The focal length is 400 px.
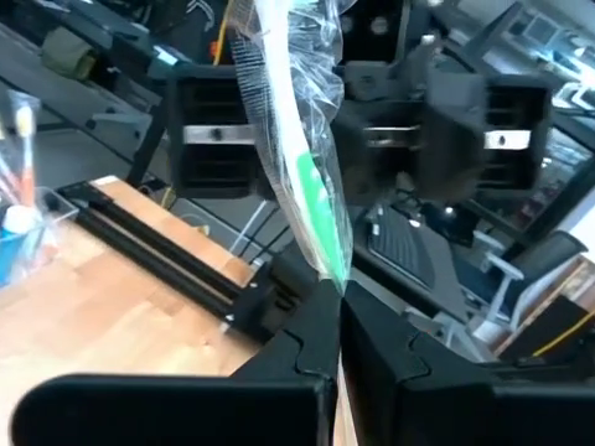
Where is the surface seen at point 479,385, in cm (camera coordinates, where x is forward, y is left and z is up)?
(3.8, -1.7, -1.6)

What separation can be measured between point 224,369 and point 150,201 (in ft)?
1.229

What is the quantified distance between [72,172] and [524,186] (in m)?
2.402

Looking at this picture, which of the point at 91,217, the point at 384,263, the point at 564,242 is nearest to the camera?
the point at 91,217

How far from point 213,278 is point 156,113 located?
177.9 centimetres

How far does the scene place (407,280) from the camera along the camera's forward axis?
978mm

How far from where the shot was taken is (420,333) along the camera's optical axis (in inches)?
2.88

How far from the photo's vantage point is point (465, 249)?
319.7 cm

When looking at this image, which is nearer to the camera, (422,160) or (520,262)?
(422,160)

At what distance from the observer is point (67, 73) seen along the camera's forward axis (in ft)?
10.411

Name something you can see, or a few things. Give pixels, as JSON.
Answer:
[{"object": "wrapped brush", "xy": [300, 161]}]

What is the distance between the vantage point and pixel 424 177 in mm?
190

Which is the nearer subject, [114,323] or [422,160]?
[422,160]

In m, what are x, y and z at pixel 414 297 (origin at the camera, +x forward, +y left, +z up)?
(0.982, -0.288, -0.184)

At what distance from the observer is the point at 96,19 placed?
1858 millimetres

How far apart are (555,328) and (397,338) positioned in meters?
3.581

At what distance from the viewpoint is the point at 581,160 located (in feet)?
10.381

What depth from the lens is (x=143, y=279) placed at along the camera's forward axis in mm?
589
